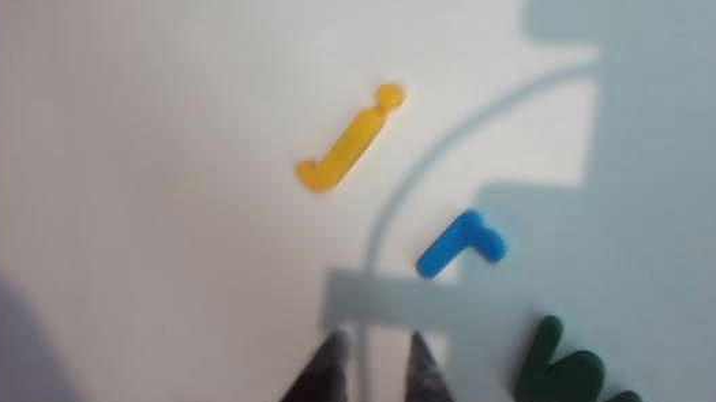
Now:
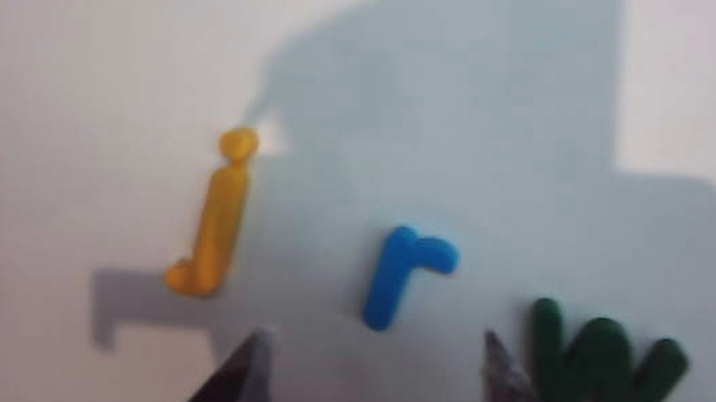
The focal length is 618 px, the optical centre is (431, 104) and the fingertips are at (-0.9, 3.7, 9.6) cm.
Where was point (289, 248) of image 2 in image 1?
[387, 189]
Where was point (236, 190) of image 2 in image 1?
[371, 129]
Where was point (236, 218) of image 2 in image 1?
[362, 149]
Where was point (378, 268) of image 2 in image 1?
[441, 235]
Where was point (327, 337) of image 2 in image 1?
[385, 268]
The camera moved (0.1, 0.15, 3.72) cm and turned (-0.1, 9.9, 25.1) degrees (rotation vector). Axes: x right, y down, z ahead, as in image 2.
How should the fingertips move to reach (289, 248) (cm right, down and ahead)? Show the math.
Same point in image 1: (387, 189)
Lens distortion: small
With the camera's turn undone = (387, 189) rotated by (0.1, -9.9, -25.1) degrees = (322, 224)
Parallax in x = 322 − 289 = 33 px
Pixels from centre = 322 − 431 = -109 px
Depth = (focal length × move right − pixels from centre × move ahead) ÷ parallax = (618 × 0.1 − (-109) × 3.72) ÷ 33 = (61.8 − (-405.48)) ÷ 33 = 467.28 ÷ 33 = 14.2 cm
Right of the camera = (x − centre x) × depth ÷ focal length = (289 − 431) × 14.2 ÷ 618 = -3.3 cm
Down from the camera = (y − centre y) × depth ÷ focal length = (248 − 104) × 14.2 ÷ 618 = 3.3 cm
Offset = (right, down, depth) − fingertips = (-3.3, 3.3, 14.2) − (-0.9, 3.7, 9.6) = (-2.4, -0.4, 4.6) cm
Between the fingers? no
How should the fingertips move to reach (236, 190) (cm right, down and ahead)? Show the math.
Same point in image 1: (371, 129)
Lens distortion: small
With the camera's turn undone = (371, 129) rotated by (0.1, -9.9, -25.1) degrees = (281, 176)
Parallax in x = 281 − 236 = 45 px
Pixels from centre = 281 − 431 = -150 px
Depth = (focal length × move right − pixels from centre × move ahead) ÷ parallax = (618 × 0.1 − (-150) × 3.72) ÷ 45 = (61.8 − (-558)) ÷ 45 = 619.8 ÷ 45 = 13.8 cm
Right of the camera = (x − centre x) × depth ÷ focal length = (236 − 431) × 13.8 ÷ 618 = -4.4 cm
Down from the camera = (y − centre y) × depth ÷ focal length = (190 − 104) × 13.8 ÷ 618 = 1.9 cm
Offset = (right, down, depth) − fingertips = (-4.4, 1.9, 13.8) − (-0.9, 3.7, 9.6) = (-3.5, -1.8, 4.2) cm
Between the fingers? no
